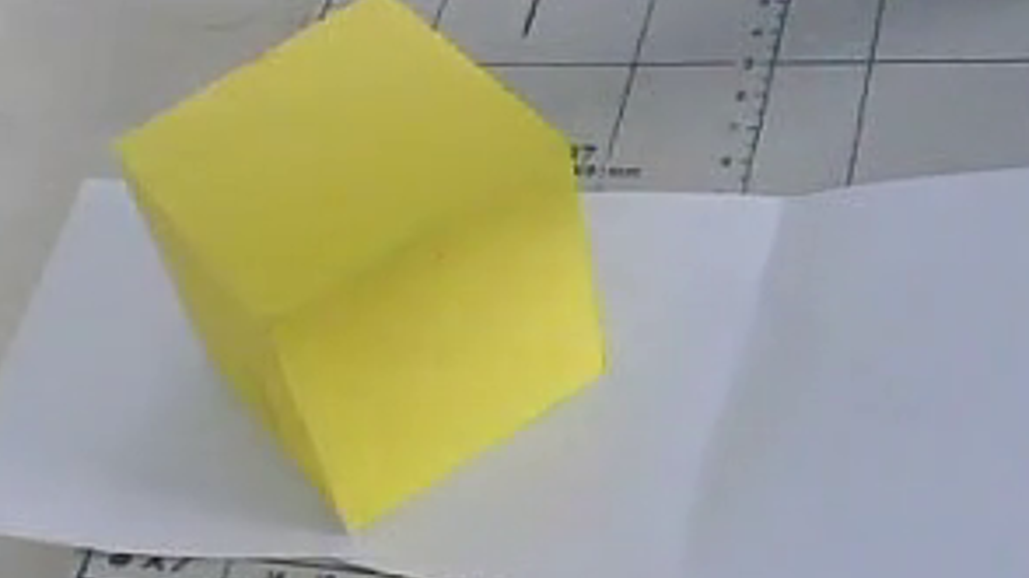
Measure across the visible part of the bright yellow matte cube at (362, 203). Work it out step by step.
Real size ≈ 8.2 cm
Opposite edges: (273, 52), (502, 438)
Apparent size = sqrt((502 - 273)^2 + (438 - 52)^2) = 449 px
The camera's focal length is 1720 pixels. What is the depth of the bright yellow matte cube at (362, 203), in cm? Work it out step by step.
Distance = focal length * real size / apparent size = 1720 * 8.2 / 449 = 31.4 cm
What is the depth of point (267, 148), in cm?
30.3
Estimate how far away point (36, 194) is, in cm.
46.8
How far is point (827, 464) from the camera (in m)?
0.30
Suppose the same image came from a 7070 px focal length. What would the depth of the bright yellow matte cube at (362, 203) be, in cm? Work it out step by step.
Distance = focal length * real size / apparent size = 7070 * 8.2 / 449 = 129.1 cm
